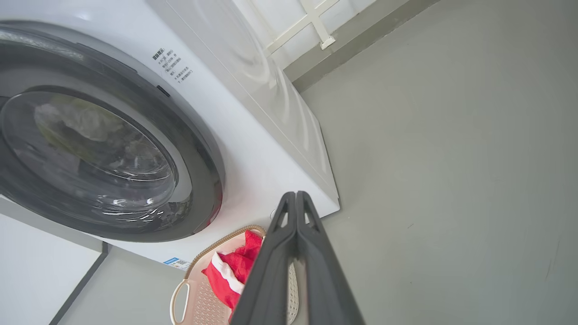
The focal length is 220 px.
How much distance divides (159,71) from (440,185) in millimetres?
531

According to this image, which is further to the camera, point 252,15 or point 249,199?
point 252,15

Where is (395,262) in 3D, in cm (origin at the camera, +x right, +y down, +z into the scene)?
(19.7, 18.5, 40.7)

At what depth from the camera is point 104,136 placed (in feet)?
1.261

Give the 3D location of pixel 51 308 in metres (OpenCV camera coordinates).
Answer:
(-1.342, 0.822, 1.146)

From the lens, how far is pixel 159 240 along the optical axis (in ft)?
1.713

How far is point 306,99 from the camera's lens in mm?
1041

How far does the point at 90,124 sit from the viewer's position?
36.1 cm

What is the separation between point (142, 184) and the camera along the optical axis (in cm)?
48.4

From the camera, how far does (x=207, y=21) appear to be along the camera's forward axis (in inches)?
14.65

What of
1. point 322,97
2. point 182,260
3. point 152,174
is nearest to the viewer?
point 152,174

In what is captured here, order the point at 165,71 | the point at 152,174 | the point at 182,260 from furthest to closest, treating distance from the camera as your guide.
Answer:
the point at 182,260 > the point at 152,174 > the point at 165,71

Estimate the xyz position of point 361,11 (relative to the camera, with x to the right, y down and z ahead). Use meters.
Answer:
(0.344, -0.725, 1.043)

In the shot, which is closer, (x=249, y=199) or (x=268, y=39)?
(x=249, y=199)

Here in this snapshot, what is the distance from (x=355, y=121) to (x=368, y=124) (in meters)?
0.060

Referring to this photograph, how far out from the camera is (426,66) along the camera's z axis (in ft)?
2.264

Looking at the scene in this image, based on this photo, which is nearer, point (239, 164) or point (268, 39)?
point (239, 164)

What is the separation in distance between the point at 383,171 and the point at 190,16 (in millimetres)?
502

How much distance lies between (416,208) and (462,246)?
3.96 inches

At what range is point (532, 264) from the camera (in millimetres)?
293

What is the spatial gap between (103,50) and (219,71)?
0.467 feet

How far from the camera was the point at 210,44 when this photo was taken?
1.115ft

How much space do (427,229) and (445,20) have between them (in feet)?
2.643
